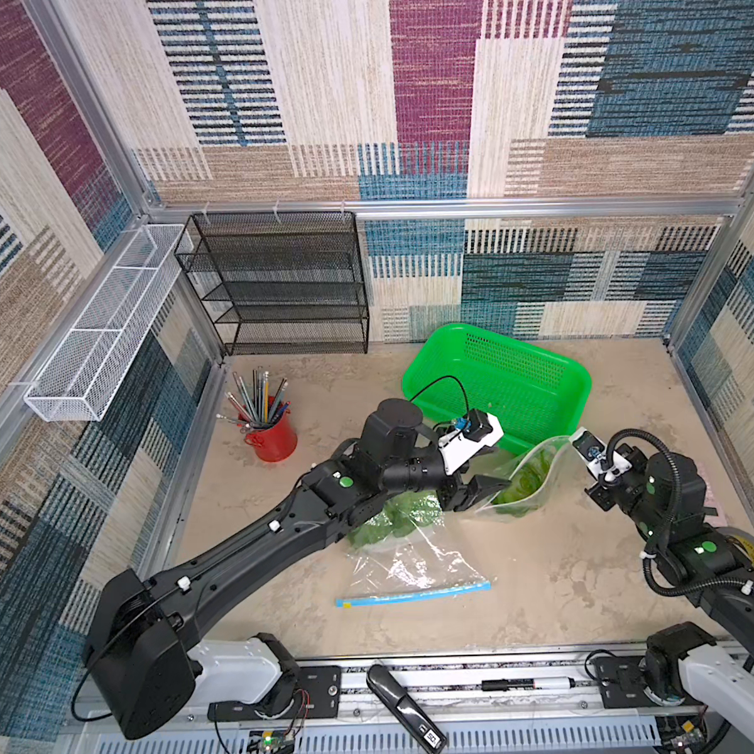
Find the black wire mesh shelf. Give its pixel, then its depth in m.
(269, 283), 1.114 m
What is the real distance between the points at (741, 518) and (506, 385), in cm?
54.4
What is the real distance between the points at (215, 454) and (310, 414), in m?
0.22
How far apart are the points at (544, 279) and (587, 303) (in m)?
0.14
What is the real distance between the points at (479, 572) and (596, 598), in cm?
21.6
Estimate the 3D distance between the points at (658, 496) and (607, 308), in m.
0.70
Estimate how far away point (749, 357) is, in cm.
98.3
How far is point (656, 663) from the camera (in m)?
0.67
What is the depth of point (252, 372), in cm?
95.5
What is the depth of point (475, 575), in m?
0.81
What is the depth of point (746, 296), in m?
0.98
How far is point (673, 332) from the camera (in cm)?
122.8
